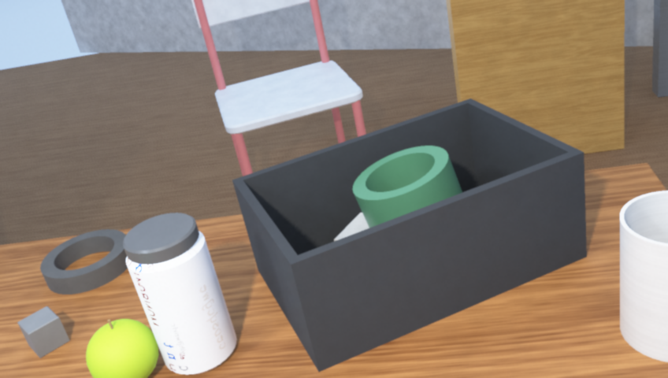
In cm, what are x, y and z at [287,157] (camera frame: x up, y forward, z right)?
(13.6, 297.0, -19.9)

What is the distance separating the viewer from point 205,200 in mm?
2749

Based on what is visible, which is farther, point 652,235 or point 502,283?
point 502,283

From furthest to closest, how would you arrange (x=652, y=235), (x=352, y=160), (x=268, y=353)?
(x=352, y=160), (x=268, y=353), (x=652, y=235)

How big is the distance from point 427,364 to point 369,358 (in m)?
0.055

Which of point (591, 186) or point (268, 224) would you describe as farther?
point (591, 186)

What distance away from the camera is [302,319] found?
24.73 inches

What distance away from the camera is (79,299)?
829 mm

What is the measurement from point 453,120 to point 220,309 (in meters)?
0.354

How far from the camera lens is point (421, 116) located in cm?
81.2

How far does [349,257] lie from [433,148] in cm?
19.0

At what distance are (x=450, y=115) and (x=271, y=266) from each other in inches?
11.24

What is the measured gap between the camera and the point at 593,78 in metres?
2.362

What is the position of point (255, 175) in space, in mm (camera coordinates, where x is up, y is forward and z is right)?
(15, 756, -85)

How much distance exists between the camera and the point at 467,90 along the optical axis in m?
2.417

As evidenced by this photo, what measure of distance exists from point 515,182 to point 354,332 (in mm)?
202

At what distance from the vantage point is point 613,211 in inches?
30.74

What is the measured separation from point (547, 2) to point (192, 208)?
148.2cm

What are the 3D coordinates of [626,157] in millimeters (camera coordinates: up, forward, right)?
(108, 2419, 1012)

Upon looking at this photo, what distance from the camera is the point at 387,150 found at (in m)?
0.805

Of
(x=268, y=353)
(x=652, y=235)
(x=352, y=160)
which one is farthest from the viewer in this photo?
(x=352, y=160)

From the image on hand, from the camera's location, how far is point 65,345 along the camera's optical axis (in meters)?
0.753
